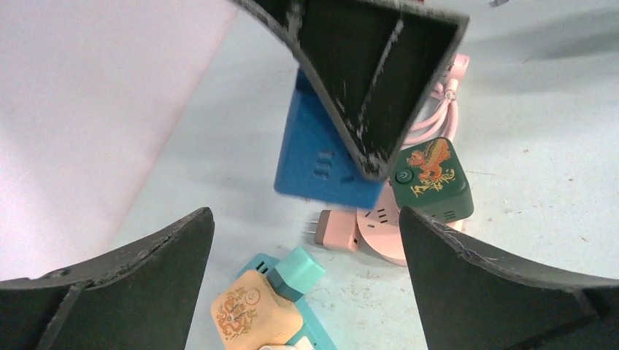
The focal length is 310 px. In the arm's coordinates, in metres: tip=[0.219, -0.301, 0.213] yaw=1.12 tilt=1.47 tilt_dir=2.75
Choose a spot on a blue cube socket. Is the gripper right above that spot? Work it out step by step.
Blue cube socket: pixel (319, 174)
Spot straight below the gripper: (411, 293)
Offset right in the picture ≈ 0.004 m
Offset up in the picture ≈ 0.023 m
Picture right, in the arm's axes = (cos(yaw), sin(yaw)) = (cos(1.12), sin(1.12)) = (0.436, 0.900)
Picture up, in the arm's axes = (-sin(yaw), cos(yaw)) = (-0.900, 0.436)
Move = offset right · picture right + offset up · picture up = 0.004 · (0.436, 0.900) + 0.023 · (-0.900, 0.436) = (-0.019, 0.014) m
New position = tip + move = (0.219, -0.301) + (-0.019, 0.014) = (0.200, -0.287) m
Length of the move = √((-0.019)² + 0.014²) = 0.024 m
Lined up (within 0.02 m)? 0.024 ≥ 0.02, so no
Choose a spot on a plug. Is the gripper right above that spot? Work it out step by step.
Plug: pixel (338, 236)
Spot straight below the gripper: (411, 293)
Offset right in the picture ≈ -0.060 m
Offset up in the picture ≈ 0.061 m
Picture right, in the arm's axes = (cos(yaw), sin(yaw)) = (cos(1.12), sin(1.12)) = (0.436, 0.900)
Picture up, in the arm's axes = (-sin(yaw), cos(yaw)) = (-0.900, 0.436)
Move = offset right · picture right + offset up · picture up = -0.060 · (0.436, 0.900) + 0.061 · (-0.900, 0.436) = (-0.081, -0.027) m
New position = tip + move = (0.219, -0.301) + (-0.081, -0.027) = (0.138, -0.328) m
Length of the move = √((-0.081)² + (-0.027)²) = 0.085 m
Lined up (within 0.02 m)? 0.085 ≥ 0.02, so no
